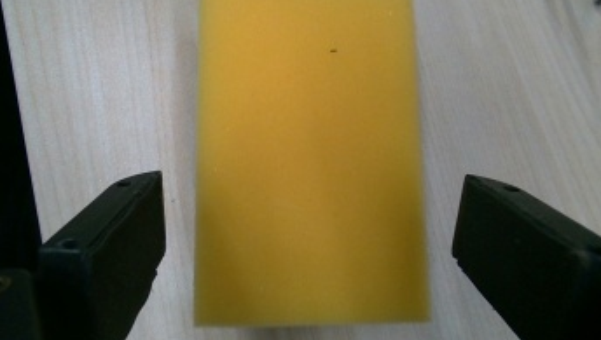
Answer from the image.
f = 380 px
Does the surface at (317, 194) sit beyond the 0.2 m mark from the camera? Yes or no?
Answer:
no
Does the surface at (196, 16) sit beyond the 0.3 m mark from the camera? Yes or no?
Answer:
no
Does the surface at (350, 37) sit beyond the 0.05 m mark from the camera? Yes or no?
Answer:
yes
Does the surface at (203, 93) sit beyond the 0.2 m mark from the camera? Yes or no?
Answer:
no
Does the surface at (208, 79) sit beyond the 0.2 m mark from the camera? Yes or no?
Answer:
no
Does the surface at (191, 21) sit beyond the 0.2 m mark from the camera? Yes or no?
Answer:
no
